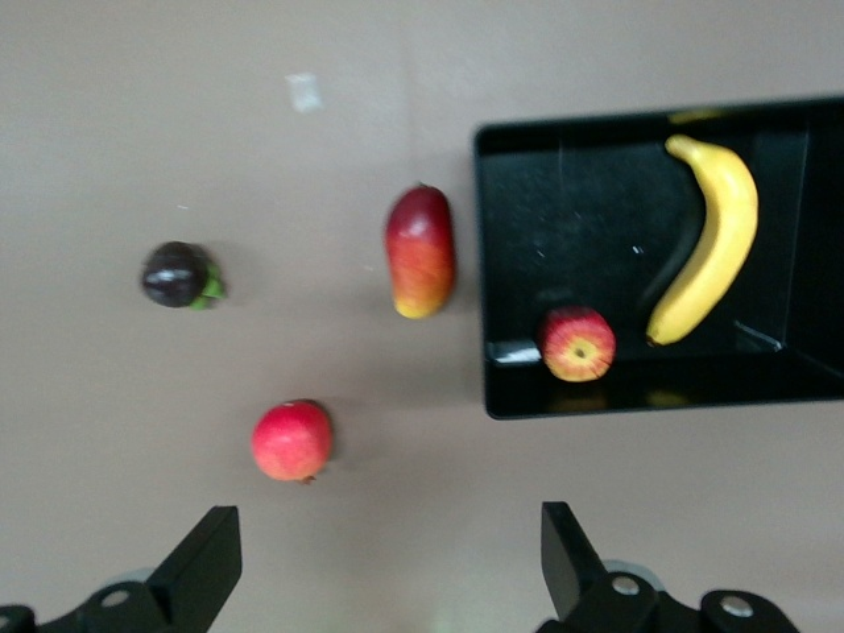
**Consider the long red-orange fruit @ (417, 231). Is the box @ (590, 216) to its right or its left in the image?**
right

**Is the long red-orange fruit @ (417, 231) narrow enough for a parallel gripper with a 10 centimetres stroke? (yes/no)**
yes

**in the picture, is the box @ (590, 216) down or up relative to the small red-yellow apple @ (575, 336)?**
up

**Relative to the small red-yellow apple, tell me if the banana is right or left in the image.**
right

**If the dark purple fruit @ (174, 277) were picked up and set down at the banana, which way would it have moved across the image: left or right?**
right

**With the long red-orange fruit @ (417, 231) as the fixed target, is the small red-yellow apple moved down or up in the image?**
up

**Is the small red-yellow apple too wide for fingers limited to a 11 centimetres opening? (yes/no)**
no

